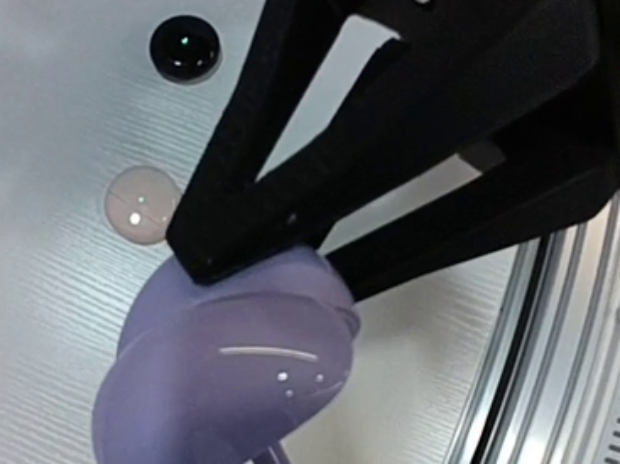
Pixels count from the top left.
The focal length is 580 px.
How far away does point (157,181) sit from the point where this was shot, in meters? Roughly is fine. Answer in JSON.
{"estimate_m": 0.36}

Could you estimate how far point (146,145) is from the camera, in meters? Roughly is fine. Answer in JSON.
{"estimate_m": 0.38}

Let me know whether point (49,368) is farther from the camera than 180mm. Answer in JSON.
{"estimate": true}

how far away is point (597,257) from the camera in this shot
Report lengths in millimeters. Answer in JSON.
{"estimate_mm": 430}

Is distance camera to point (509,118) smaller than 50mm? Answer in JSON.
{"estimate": false}

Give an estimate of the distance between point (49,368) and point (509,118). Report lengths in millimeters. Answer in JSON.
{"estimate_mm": 338}

